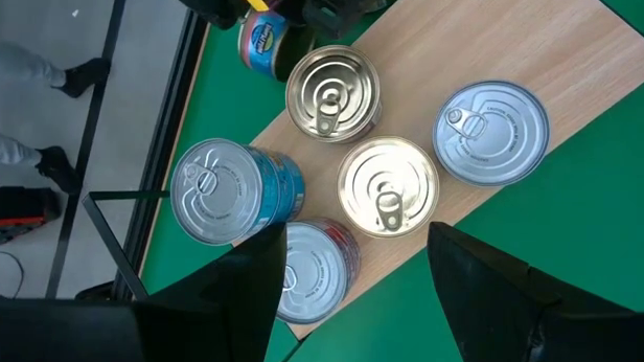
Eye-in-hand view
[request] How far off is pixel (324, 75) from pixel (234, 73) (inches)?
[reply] 6.9
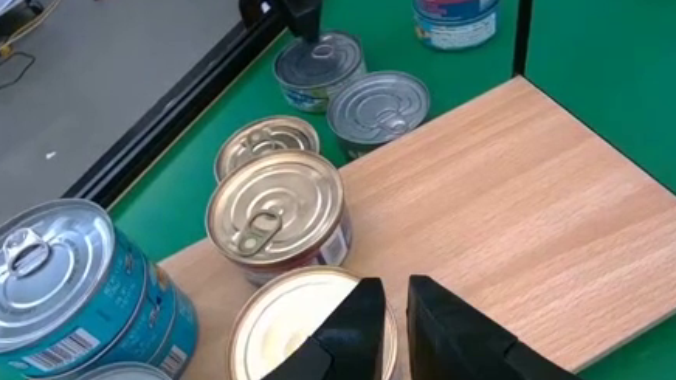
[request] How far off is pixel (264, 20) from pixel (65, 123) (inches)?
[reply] 65.9
